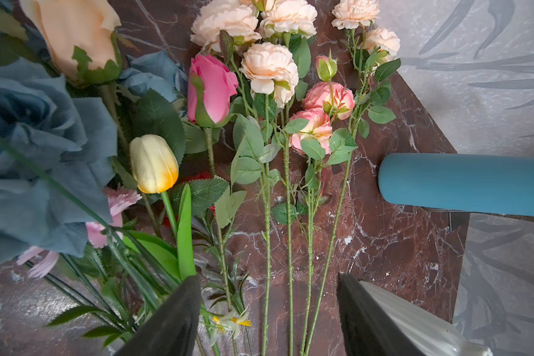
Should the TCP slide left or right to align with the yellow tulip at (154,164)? Left.
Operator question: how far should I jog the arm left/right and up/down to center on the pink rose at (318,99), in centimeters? Right 6.8 centimeters and up 3.2 centimeters.
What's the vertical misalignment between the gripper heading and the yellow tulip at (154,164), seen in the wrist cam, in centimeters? Up 1.7 centimeters.
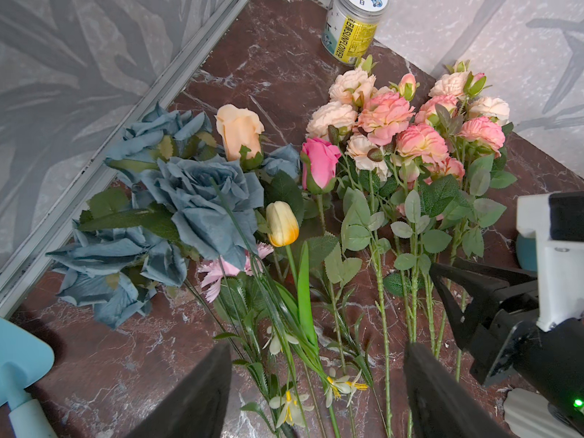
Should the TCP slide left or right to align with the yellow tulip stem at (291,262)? Left.
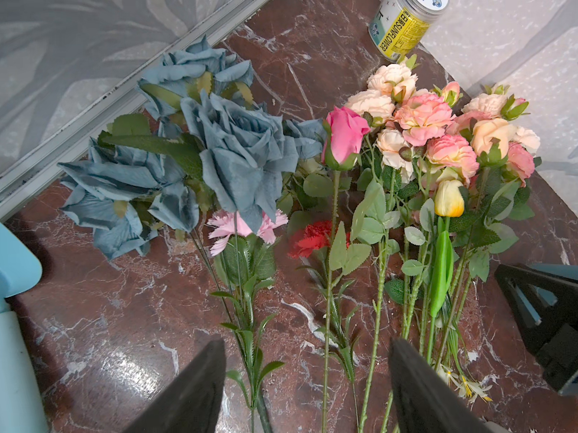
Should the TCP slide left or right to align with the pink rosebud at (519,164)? Right.
